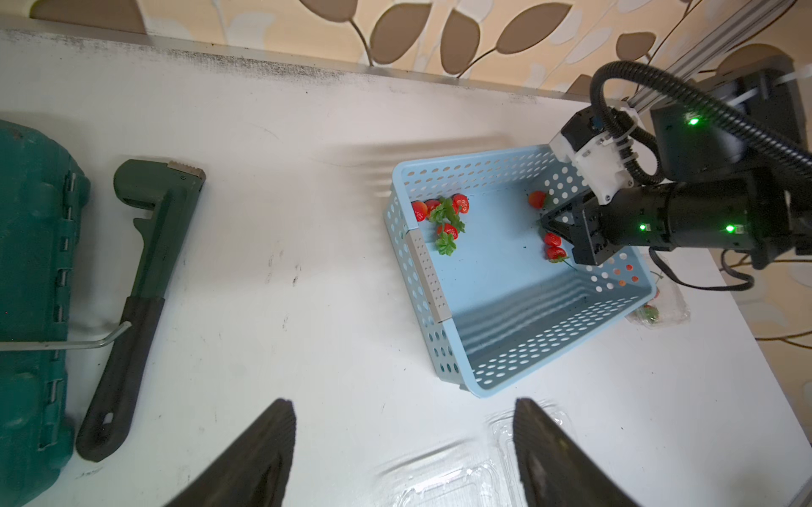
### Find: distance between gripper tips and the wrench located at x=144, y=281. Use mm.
254

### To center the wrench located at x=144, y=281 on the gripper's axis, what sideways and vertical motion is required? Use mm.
213 to the left, 36 down

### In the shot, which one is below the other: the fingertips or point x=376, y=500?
point x=376, y=500

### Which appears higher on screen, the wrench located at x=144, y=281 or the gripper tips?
the wrench located at x=144, y=281

